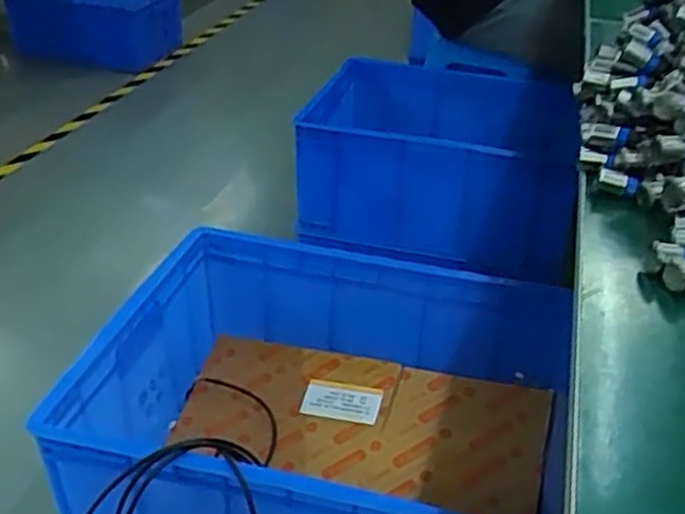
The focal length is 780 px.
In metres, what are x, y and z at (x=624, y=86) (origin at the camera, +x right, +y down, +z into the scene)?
(0.239, -0.145, 0.653)

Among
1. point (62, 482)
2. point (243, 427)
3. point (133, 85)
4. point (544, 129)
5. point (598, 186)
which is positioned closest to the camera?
point (598, 186)

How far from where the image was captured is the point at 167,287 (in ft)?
3.23

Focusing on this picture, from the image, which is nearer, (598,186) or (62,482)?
(598,186)

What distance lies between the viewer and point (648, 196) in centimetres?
56.7

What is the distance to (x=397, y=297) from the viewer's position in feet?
3.38

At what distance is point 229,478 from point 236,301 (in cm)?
38.7

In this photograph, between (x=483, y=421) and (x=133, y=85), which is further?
(x=133, y=85)

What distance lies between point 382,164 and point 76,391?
708mm

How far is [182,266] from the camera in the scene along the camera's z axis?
3.345ft

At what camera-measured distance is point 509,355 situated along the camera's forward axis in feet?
3.29

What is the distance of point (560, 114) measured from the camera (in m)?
1.40

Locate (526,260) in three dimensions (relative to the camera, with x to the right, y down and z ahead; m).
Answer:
(0.311, 0.006, 1.307)

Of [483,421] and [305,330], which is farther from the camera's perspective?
[305,330]

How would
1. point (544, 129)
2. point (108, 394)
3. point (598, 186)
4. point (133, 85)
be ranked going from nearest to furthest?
point (598, 186), point (108, 394), point (544, 129), point (133, 85)

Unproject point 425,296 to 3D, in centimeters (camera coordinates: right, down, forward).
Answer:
(10.8, 5.1, 101.4)

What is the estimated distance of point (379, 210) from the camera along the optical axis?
4.659ft

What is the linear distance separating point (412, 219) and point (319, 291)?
38.8 centimetres

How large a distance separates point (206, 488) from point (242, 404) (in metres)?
0.26

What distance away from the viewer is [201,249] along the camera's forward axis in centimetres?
105.8

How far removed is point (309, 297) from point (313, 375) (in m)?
0.11

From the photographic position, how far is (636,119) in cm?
60.5

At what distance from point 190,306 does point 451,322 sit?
34.7 centimetres
